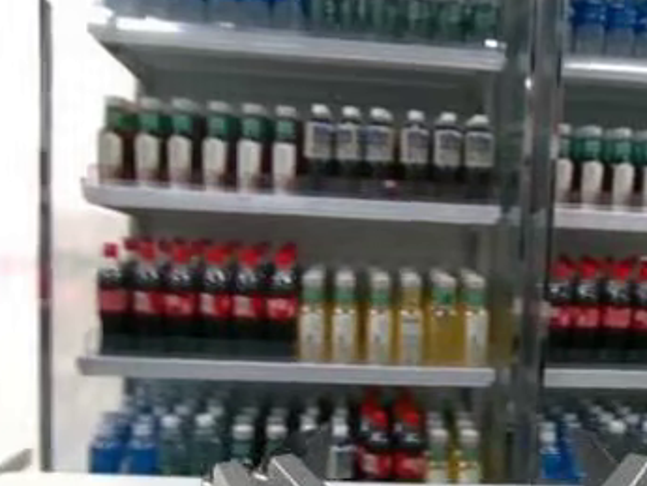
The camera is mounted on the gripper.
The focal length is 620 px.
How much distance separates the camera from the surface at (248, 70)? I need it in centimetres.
156.1 centimetres
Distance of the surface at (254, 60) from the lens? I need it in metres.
1.490 metres
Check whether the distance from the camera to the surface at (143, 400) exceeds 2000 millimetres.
Nope
